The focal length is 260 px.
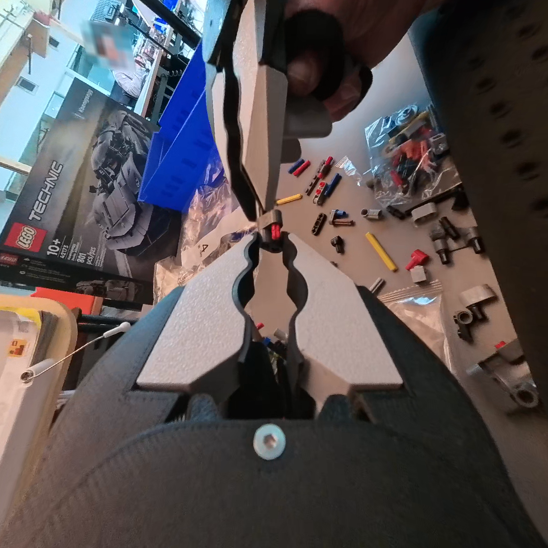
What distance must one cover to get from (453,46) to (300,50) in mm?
122

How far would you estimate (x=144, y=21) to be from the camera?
236.9 cm

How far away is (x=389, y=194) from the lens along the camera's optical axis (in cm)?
19.8

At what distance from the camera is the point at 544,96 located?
0.129m

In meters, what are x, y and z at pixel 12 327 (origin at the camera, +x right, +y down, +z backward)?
(-0.268, 0.054, -0.268)

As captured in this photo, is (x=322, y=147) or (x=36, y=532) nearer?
(x=36, y=532)

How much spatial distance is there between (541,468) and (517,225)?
0.360 feet

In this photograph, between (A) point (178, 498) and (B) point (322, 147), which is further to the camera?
(B) point (322, 147)

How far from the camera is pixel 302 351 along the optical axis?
7.2 cm

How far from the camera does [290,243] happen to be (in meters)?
0.121

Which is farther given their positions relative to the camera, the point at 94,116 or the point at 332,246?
the point at 94,116

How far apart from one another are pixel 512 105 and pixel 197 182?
0.419m

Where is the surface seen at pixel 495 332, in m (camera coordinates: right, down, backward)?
(0.118, 0.030, -0.140)

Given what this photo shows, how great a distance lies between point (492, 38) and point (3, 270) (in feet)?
2.031

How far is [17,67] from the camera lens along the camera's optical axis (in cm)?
460.1

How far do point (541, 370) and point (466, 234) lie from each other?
0.252 ft

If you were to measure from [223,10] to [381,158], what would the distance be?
14.8 centimetres

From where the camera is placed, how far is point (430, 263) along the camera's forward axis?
0.172 meters

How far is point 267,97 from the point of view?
0.117 meters

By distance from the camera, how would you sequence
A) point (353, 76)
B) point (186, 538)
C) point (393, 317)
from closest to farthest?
point (186, 538)
point (393, 317)
point (353, 76)

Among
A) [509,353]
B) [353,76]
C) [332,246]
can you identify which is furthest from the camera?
[332,246]

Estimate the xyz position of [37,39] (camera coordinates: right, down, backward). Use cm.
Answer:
(-438.1, -436.8, -457.0)

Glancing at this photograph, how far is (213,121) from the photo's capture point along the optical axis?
0.551 ft
